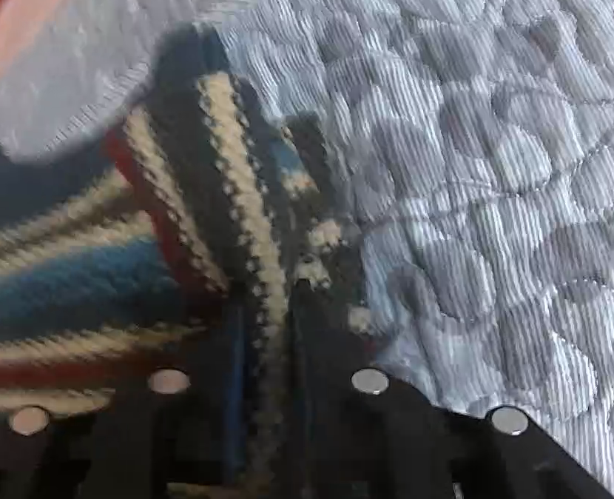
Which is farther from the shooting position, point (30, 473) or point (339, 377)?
point (339, 377)

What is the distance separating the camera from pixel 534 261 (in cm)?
12.7

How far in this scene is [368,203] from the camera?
15.8 centimetres

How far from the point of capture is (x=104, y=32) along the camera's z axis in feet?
0.926

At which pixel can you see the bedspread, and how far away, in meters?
(603, 183), 0.116 meters

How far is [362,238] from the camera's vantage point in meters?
0.157

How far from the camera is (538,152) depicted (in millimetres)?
128

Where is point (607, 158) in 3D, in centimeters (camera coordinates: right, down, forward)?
(9.4, -2.4, 11.6)

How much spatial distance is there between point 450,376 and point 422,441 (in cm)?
7.1

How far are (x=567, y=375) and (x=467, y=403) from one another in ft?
0.109

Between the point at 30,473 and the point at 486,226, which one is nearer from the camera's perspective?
the point at 30,473

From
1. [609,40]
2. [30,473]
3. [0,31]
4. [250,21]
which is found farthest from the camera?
[0,31]

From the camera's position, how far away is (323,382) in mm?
91

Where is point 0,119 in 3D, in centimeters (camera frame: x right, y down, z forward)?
(-33.4, -13.2, 39.7)

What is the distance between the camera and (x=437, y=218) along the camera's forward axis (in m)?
0.145

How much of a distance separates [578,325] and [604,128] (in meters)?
0.060

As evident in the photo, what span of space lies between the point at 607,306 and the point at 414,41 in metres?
0.114

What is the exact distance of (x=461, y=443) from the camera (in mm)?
75
